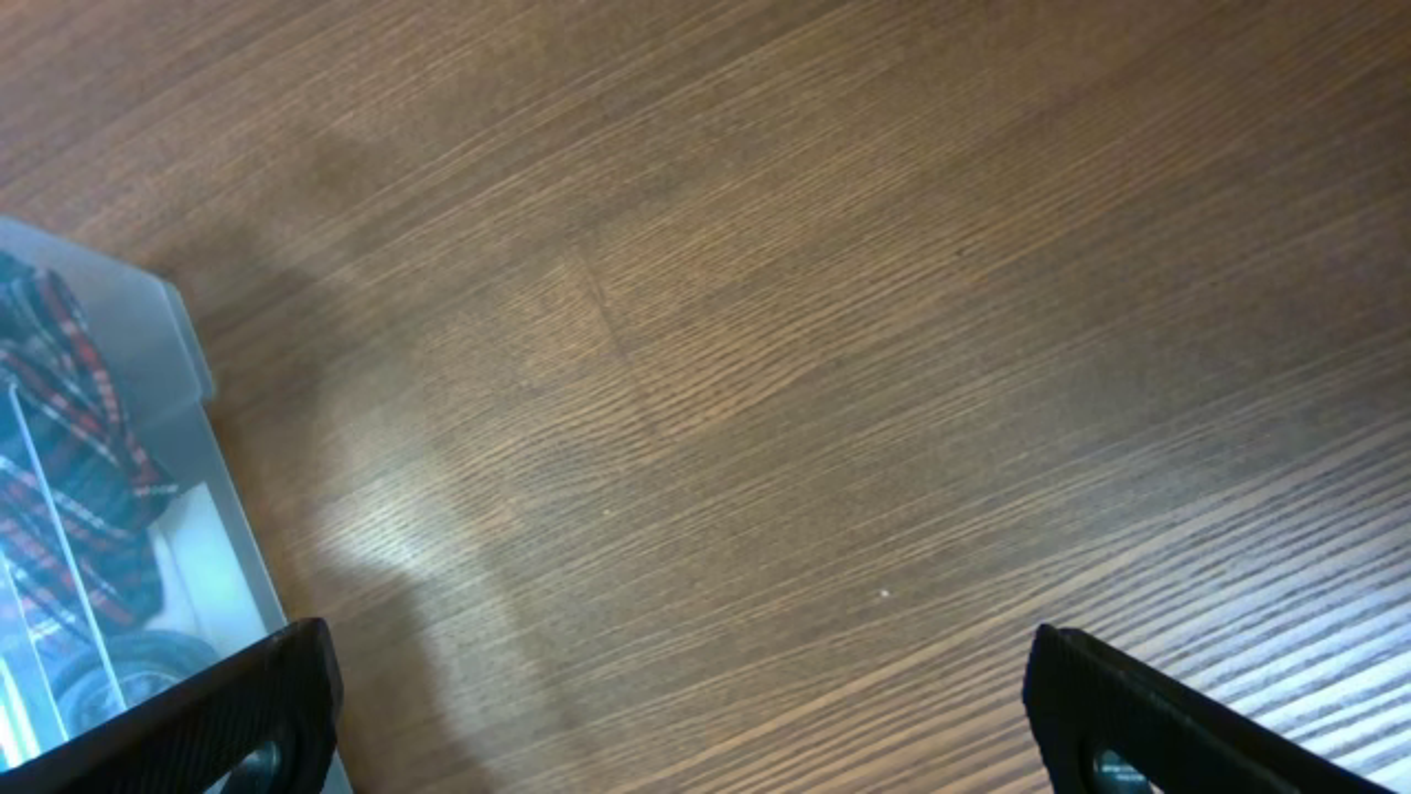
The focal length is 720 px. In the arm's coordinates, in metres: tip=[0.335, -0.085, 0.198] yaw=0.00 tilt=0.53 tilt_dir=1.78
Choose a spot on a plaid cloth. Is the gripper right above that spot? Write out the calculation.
Plaid cloth: pixel (111, 486)
Going straight down, the gripper lands at: (761, 521)
Error right in the picture ≈ -0.249 m
Error up in the picture ≈ 0.013 m
Picture right, in the arm's axes = (cos(yaw), sin(yaw)) = (cos(0.00), sin(0.00)) = (1.000, 0.000)
Picture up, in the arm's axes = (-sin(yaw), cos(yaw)) = (0.000, 1.000)
Move = error right × picture right + error up × picture up = -0.249 × (1.000, 0.000) + 0.013 × (0.000, 1.000) = (-0.249, 0.013) m
Goal = tip + move = (0.335, -0.085) + (-0.249, 0.013) = (0.086, -0.072) m
Length of the move = √((-0.249)² + 0.013²) = 0.249 m
Lined up (within 0.02 m)? 0.249 ≥ 0.02, so no
